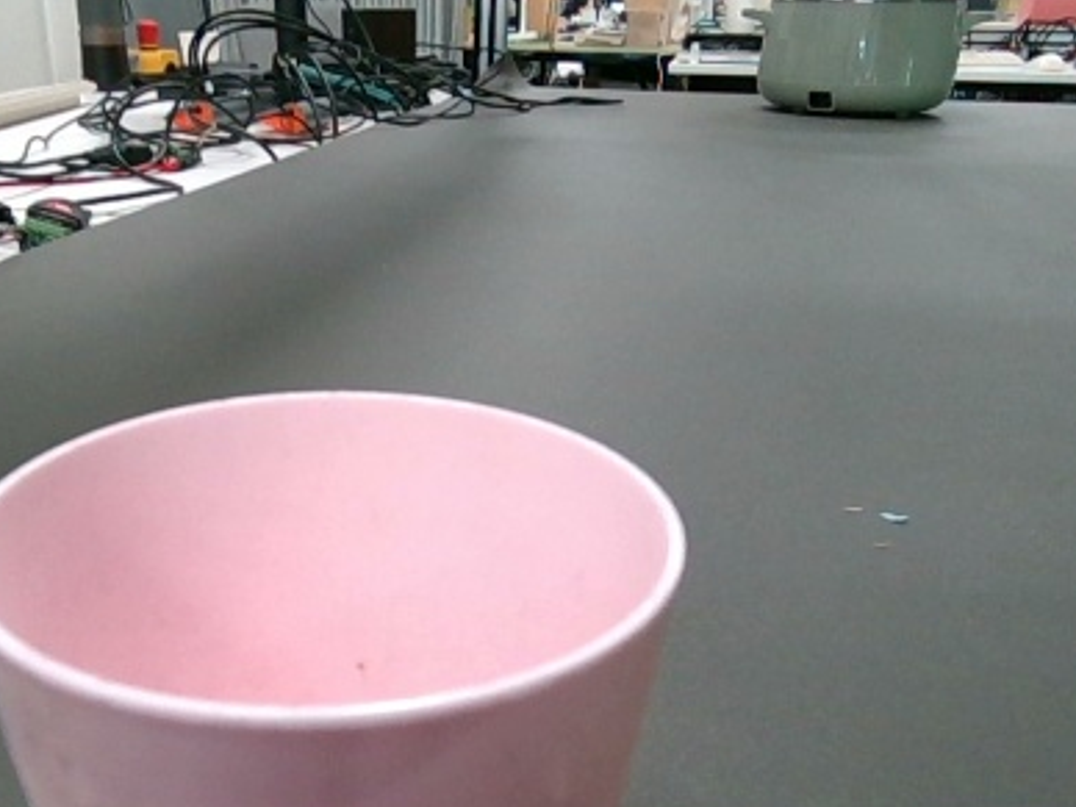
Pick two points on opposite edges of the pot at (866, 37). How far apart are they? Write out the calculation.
Real size ≈ 23.2 cm
Edges: (766, 29), (963, 29)
Apparent size = 963 - 766 = 197 px
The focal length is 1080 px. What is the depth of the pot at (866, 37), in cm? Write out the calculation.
Distance = focal length · real size / apparent size = 1080 · 23.2 / 197 = 127.2 cm
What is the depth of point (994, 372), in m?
0.421
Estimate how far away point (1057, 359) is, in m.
0.437
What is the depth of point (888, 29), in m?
1.281
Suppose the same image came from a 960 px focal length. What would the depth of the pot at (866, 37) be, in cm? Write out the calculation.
Distance = focal length · real size / apparent size = 960 · 23.2 / 197 = 113.1 cm
